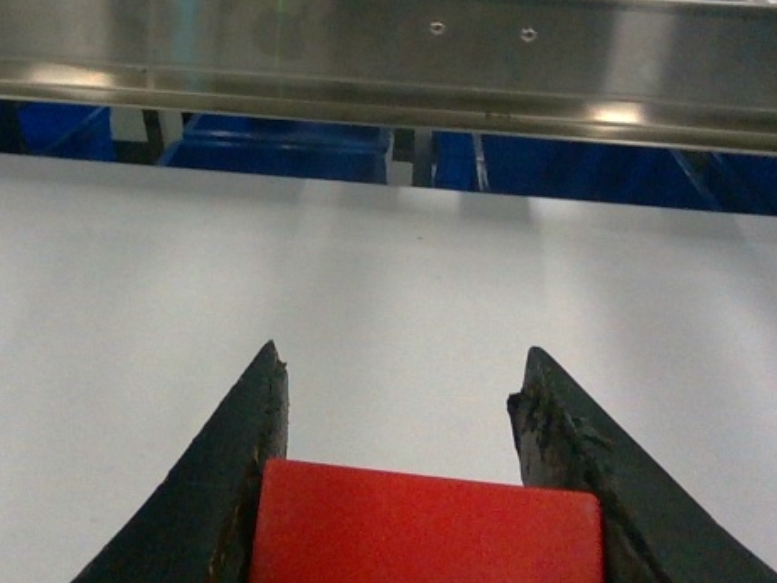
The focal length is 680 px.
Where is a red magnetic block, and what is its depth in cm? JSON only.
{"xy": [346, 536], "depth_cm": 6.5}
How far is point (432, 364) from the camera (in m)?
0.415
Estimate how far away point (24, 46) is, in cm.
46.6
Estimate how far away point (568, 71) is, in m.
0.431
